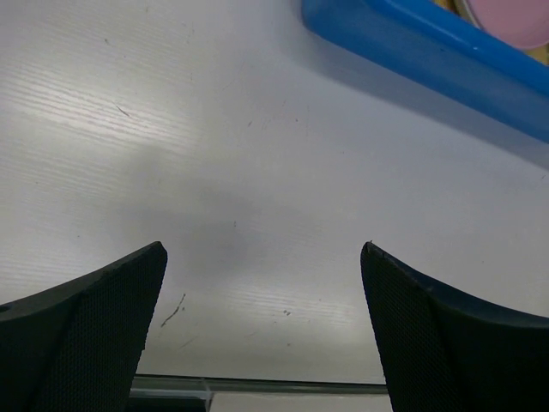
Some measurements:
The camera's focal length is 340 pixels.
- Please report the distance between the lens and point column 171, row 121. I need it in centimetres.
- That's 30.6 cm.
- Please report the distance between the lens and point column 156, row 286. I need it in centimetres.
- That's 13.5 cm.
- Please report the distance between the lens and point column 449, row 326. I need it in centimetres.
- That's 7.2 cm.
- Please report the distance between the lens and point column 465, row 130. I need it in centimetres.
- That's 43.0 cm.
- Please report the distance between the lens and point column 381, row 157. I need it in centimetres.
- That's 39.1 cm.
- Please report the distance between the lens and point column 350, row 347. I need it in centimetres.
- That's 42.1 cm.
